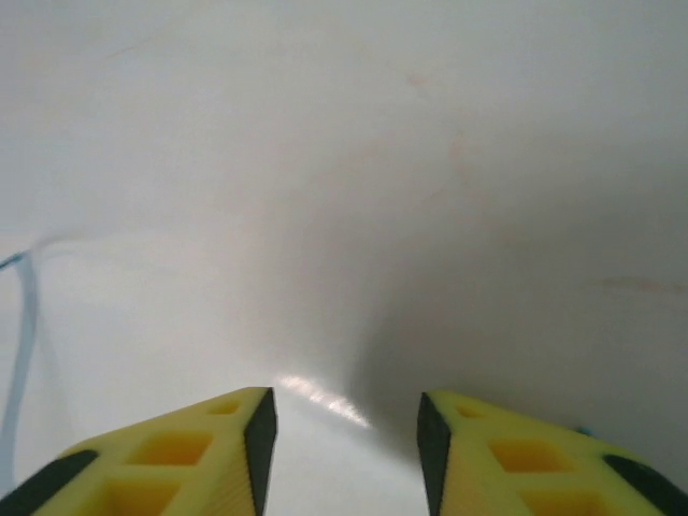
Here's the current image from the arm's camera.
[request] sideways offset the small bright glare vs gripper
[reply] 0.3 inches to the left
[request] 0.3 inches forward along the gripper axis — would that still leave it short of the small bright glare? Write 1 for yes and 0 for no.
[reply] 1
